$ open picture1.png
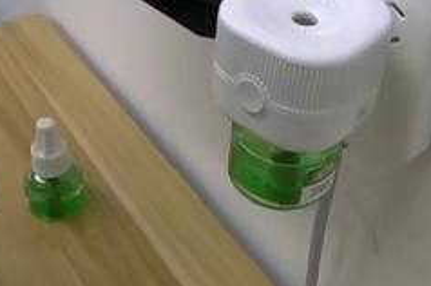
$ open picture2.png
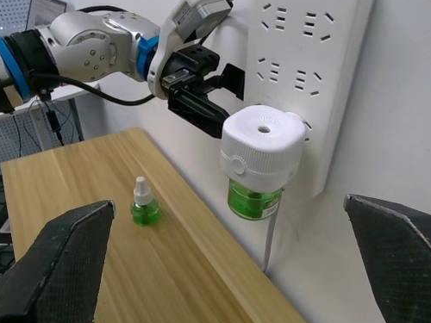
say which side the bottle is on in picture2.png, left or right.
Left.
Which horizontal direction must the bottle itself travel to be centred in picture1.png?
Right.
